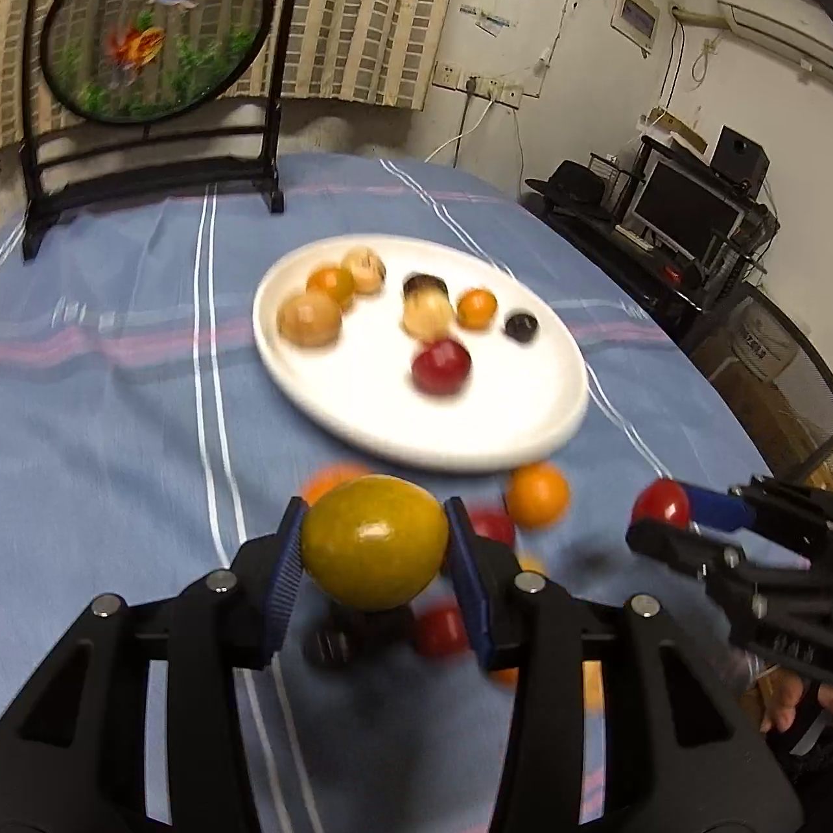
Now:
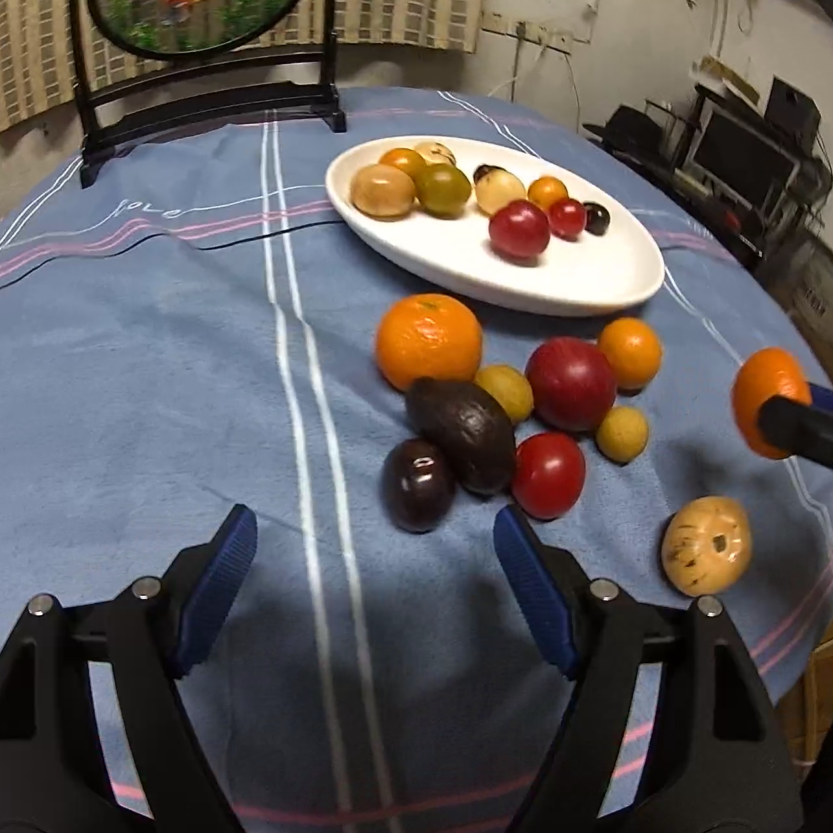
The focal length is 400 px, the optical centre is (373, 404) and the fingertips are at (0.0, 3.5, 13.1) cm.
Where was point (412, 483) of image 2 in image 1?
[326, 653]
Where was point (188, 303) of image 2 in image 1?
[124, 454]
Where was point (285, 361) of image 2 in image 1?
[216, 526]
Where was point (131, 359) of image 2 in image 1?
[76, 502]
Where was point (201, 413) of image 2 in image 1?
[146, 569]
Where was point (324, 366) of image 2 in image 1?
[250, 532]
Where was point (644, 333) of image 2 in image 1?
[552, 481]
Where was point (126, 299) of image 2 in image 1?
[65, 436]
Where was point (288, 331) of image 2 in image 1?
[216, 492]
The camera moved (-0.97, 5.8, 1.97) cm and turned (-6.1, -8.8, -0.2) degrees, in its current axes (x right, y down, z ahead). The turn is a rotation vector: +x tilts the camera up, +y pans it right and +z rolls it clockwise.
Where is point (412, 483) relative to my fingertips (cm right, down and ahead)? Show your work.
In image 1: (326, 653)
Lens distortion: too large to triangulate
Estimated depth ≈ 12.7 cm
Right of the camera = (x − centre x) × depth ÷ focal length = (412 − 373) × 12.7 ÷ 400 = 1.2 cm
Down from the camera = (y − centre y) × depth ÷ focal length = (483 − 404) × 12.7 ÷ 400 = 2.5 cm
From the fingertips = (right, down, depth) − fingertips = (1.2, 2.5, 12.7) − (0.0, 3.5, 13.1) = (1.2, -1.0, -0.4) cm
Would closing now pinch that exact spot? maybe
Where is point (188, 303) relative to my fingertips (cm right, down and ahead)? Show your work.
In image 1: (124, 454)
Lens distortion: too large to triangulate
Estimated depth ≈ 18.6 cm
Right of the camera ≈ -9.6 cm
Down from the camera ≈ -5.3 cm
From the fingertips = (right, down, depth) − fingertips = (-9.6, -5.3, 18.6) − (0.0, 3.5, 13.1) = (-9.6, -8.8, 5.5) cm
Would closing now pinch that exact spot? no
